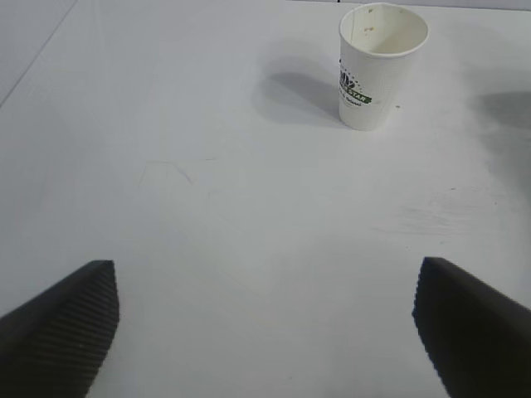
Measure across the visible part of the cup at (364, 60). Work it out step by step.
Actual size ≈ 6.8 cm
Edges: (340, 48), (403, 80)
Apparent size = sqrt((403 - 340)^2 + (80 - 48)^2) = 71 px
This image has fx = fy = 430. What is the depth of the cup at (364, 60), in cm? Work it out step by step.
Depth = focal length * actual size / apparent size = 430 * 6.8 / 71 = 41.2 cm
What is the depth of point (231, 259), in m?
0.388
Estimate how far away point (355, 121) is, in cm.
47.3
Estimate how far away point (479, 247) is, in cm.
39.0
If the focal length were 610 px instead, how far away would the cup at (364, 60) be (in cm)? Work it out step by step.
Depth = focal length * actual size / apparent size = 610 * 6.8 / 71 = 58.4 cm
